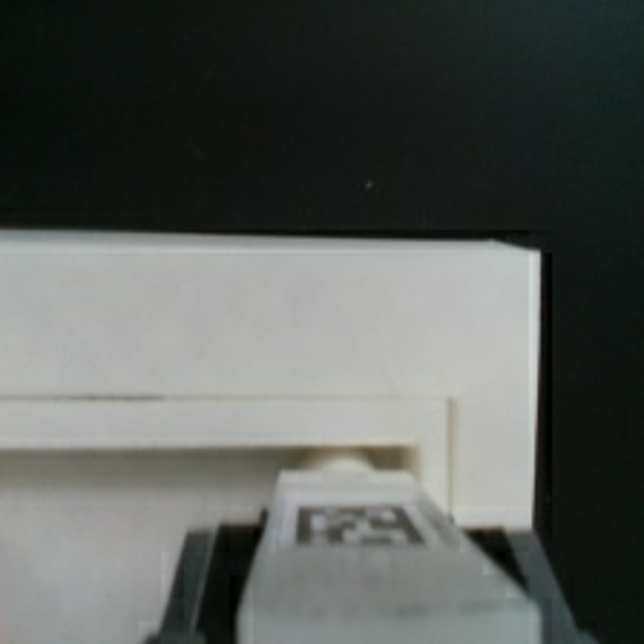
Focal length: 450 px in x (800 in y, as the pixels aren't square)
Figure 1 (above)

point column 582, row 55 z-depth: 135 mm
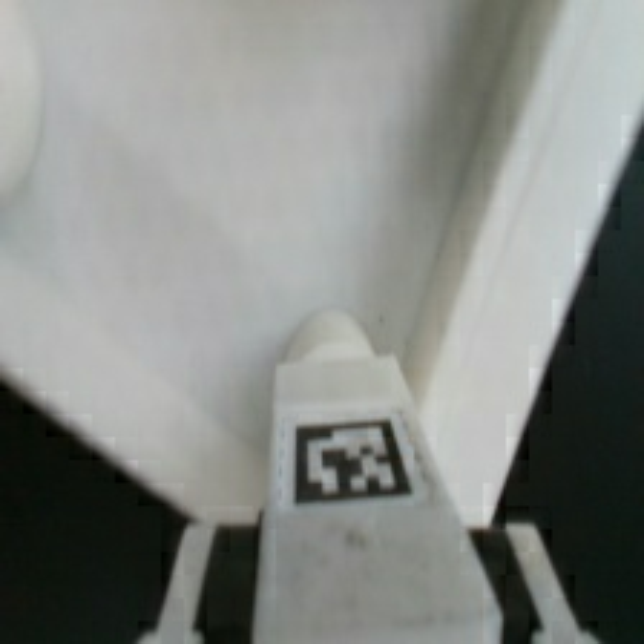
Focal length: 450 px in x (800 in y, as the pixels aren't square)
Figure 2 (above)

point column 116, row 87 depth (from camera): 135 mm
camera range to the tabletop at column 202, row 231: 142 mm
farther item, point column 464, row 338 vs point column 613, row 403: point column 613, row 403
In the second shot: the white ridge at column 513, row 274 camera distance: 120 mm
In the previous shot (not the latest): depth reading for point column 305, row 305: 107 mm
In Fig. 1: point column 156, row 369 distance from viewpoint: 107 mm
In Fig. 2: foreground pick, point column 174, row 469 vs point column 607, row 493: point column 174, row 469
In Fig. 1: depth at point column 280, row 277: 107 mm
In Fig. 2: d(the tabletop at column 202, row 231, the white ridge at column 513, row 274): 91 mm
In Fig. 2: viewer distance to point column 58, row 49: 133 mm
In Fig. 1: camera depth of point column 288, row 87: 131 mm
